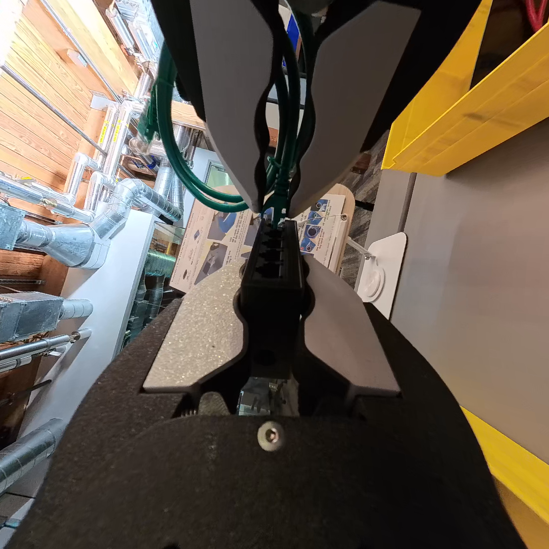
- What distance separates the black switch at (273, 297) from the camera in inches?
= 3.5
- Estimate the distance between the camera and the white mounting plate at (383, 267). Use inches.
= 20.5
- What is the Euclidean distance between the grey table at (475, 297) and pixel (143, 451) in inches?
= 14.5
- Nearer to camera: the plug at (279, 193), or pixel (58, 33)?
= plug at (279, 193)
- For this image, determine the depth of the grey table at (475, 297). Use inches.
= 11.4
